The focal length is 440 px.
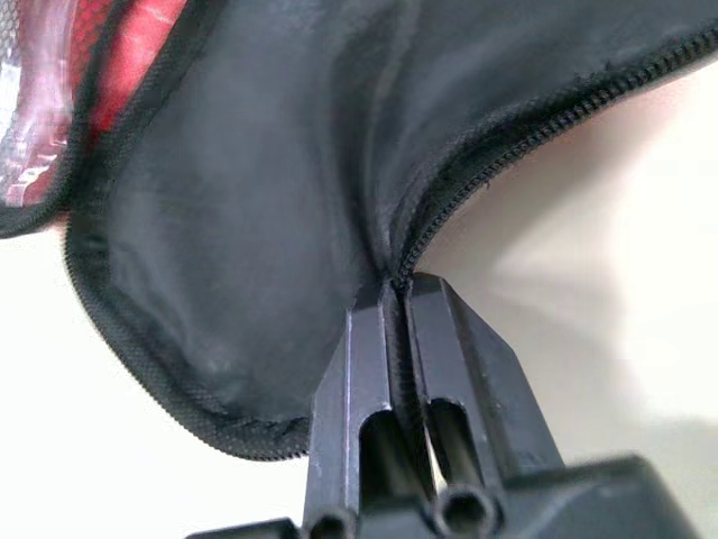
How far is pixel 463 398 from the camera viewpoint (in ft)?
0.200

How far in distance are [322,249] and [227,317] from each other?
0.038m

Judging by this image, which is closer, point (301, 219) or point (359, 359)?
point (359, 359)

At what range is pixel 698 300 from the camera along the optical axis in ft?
0.304

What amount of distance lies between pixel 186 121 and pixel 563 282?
12.7 centimetres

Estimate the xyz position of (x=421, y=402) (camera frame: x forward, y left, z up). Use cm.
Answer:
(6.6, -1.0, -2.0)

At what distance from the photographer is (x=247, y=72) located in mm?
136

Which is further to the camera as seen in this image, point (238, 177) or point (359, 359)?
point (238, 177)

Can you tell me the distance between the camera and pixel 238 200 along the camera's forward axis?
133 mm

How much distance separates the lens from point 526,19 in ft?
0.307

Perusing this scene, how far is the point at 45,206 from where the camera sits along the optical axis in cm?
16.6

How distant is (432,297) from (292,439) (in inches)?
2.22

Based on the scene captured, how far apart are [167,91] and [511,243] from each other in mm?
127

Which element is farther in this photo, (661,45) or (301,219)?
(301,219)

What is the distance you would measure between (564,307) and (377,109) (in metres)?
0.065

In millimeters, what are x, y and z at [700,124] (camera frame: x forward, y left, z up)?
(96, -76, 32)

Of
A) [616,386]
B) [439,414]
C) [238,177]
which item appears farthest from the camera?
[238,177]

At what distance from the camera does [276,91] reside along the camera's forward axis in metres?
0.128

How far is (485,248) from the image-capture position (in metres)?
0.108

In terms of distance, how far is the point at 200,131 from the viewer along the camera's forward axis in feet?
0.478

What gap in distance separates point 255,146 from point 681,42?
10.3 cm

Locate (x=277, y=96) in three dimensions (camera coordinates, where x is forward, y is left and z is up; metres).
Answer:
(0.128, 0.022, 0.050)

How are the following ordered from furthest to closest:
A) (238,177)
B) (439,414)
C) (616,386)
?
(238,177), (616,386), (439,414)
